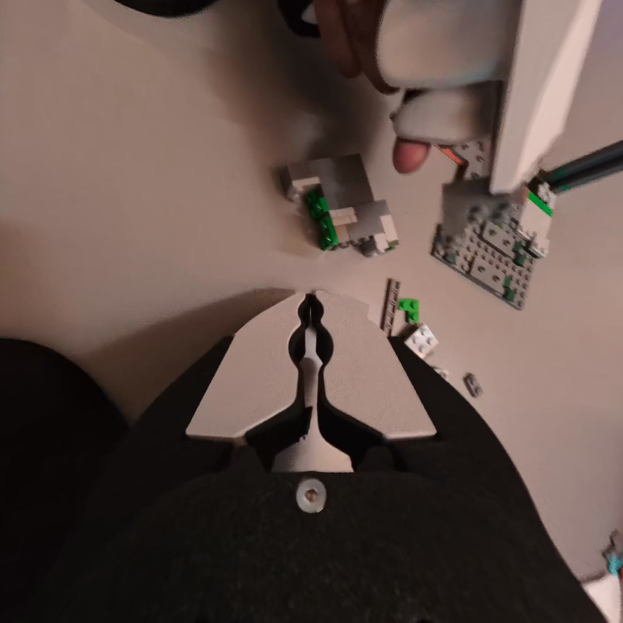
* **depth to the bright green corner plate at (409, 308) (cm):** 17.7
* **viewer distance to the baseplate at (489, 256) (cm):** 20.4
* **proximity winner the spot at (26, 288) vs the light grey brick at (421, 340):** spot at (26, 288)
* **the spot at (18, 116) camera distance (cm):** 11.9
